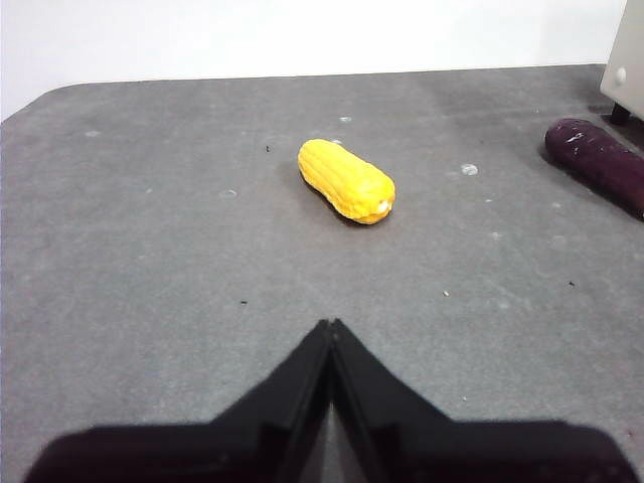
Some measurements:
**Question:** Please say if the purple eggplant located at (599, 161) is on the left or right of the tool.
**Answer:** right

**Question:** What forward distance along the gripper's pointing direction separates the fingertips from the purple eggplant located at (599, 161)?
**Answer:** about 29.0 cm

